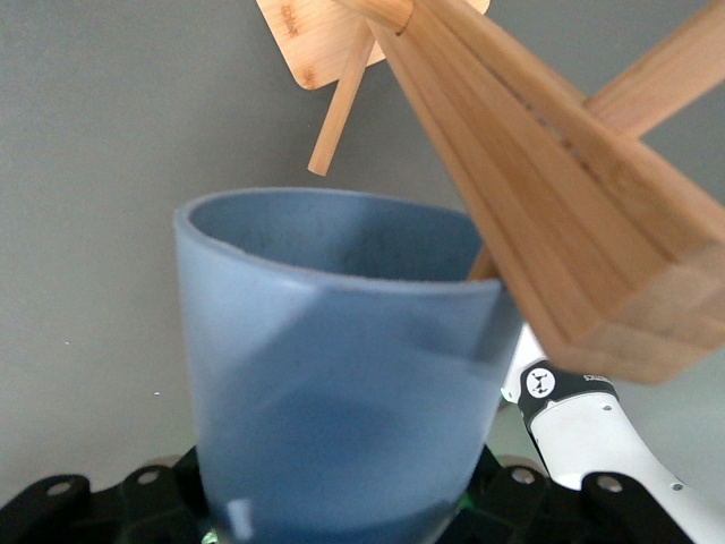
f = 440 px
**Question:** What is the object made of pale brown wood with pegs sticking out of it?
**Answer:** It looks like a wooden rack, the kind used for hanging mugs.

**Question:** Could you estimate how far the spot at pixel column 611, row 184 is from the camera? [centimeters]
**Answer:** 6.5 centimetres

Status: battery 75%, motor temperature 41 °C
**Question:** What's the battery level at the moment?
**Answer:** 75%

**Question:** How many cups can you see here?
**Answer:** There is one cup.

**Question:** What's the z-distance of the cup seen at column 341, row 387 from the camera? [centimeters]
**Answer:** 7.5 centimetres

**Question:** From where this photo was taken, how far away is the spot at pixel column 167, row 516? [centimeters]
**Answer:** 9.1 centimetres

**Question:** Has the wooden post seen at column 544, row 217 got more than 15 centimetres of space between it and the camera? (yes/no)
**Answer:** no

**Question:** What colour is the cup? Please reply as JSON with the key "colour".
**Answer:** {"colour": "blue"}

